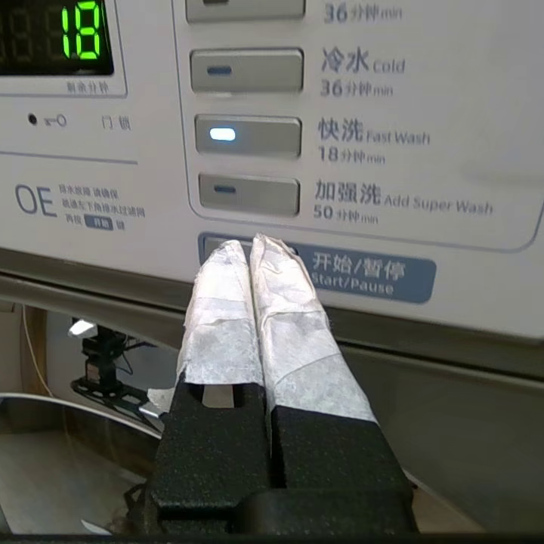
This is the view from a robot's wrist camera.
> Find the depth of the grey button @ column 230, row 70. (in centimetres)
12.5cm
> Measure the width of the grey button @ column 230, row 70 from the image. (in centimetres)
1.0cm
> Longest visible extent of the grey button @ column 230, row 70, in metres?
0.030m
